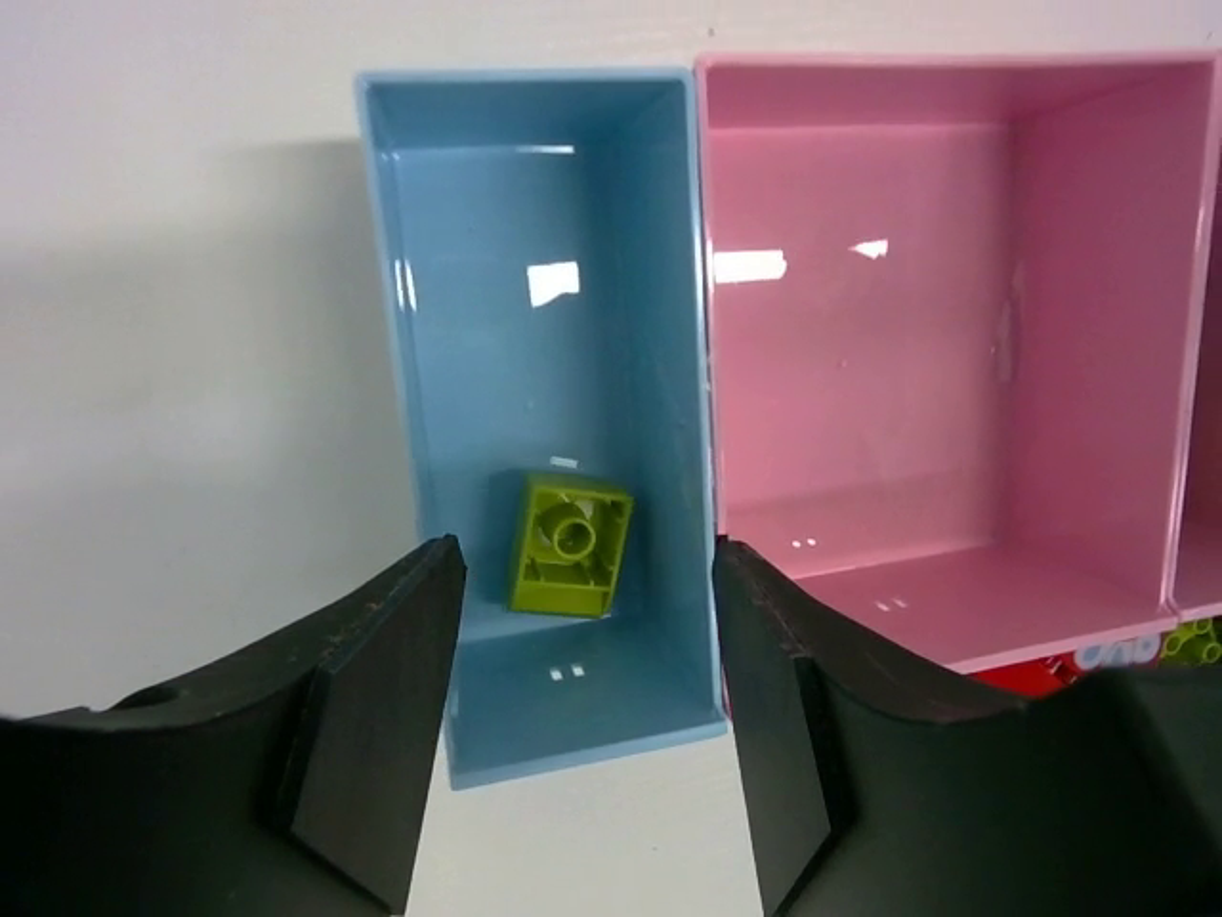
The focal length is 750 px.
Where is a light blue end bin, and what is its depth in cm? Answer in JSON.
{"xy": [537, 195], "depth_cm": 22.9}
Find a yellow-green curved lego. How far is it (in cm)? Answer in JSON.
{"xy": [575, 516], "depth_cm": 23.0}
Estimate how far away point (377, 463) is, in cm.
23.7
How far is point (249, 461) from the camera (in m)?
0.228
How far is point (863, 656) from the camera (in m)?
0.085
